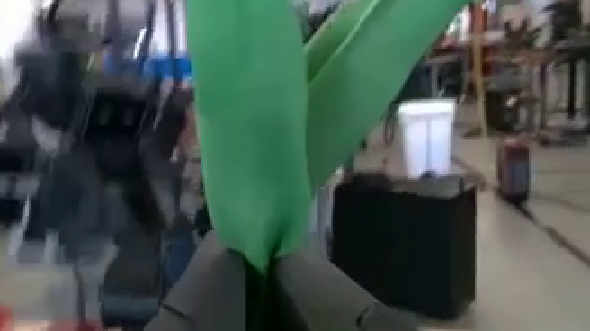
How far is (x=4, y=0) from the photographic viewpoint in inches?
190.07

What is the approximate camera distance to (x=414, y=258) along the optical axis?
2.812 m

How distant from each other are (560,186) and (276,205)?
199.89 inches

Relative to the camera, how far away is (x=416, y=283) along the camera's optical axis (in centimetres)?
282.2

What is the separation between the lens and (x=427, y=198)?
274.6 cm

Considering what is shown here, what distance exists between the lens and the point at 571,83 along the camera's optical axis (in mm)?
5677

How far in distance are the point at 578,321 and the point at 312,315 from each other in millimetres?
3052

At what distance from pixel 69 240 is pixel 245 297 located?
1.064 feet

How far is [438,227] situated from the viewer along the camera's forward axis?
8.940ft

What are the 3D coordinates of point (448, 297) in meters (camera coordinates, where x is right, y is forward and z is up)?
(0.656, 2.740, -0.582)

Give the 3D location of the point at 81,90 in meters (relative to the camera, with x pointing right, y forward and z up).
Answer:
(-0.160, 0.417, 0.056)

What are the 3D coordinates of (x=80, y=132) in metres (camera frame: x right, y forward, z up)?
(-0.156, 0.404, 0.024)

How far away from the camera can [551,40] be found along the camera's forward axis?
5480mm

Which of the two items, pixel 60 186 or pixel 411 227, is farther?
pixel 411 227

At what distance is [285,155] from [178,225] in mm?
295

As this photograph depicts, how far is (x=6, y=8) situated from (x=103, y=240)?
5.314 metres

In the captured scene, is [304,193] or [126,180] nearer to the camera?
[304,193]

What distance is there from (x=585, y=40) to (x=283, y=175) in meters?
5.814

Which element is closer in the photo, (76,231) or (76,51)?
(76,231)

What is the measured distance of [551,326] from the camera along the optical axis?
108.75 inches

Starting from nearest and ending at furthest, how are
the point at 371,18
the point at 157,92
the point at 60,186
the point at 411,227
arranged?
the point at 371,18
the point at 60,186
the point at 157,92
the point at 411,227

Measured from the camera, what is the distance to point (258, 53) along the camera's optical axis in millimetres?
89

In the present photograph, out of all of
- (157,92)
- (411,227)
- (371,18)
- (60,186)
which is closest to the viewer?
(371,18)
